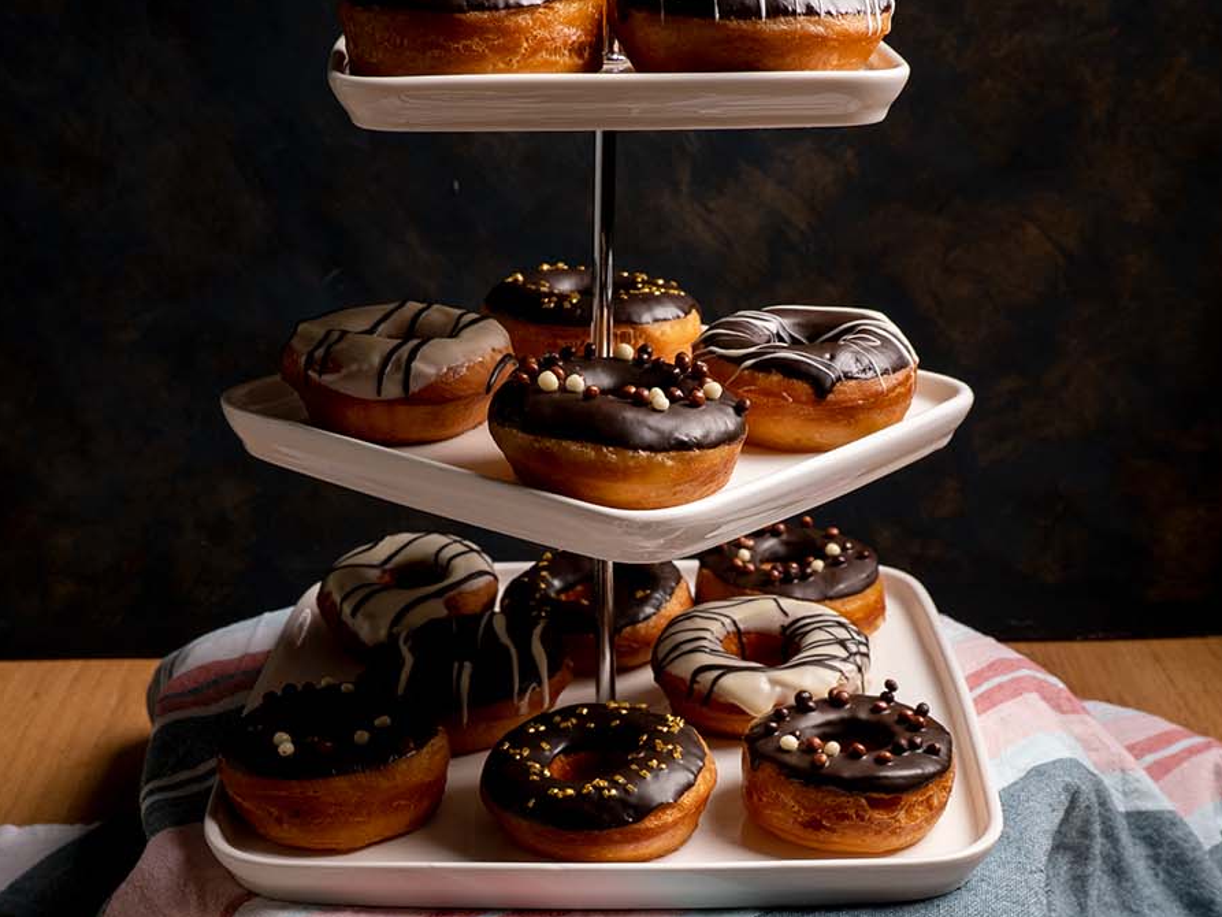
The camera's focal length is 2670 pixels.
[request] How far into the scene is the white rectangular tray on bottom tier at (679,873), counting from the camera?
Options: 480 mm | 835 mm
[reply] 835 mm
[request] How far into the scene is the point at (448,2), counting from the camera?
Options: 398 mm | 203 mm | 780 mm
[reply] 780 mm
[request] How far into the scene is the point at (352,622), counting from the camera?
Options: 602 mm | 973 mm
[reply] 973 mm
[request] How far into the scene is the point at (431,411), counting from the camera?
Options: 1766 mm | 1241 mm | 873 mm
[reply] 873 mm
